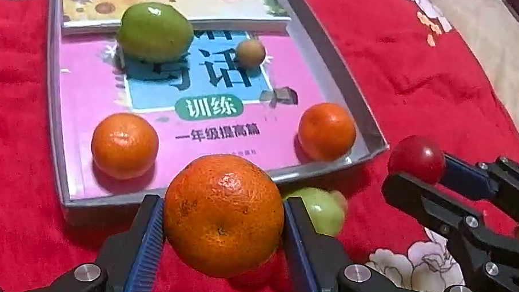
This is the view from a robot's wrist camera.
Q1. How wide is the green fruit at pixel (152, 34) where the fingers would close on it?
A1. Just about 5.0cm.

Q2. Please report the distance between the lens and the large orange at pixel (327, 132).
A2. It's roughly 23.1cm from the lens.

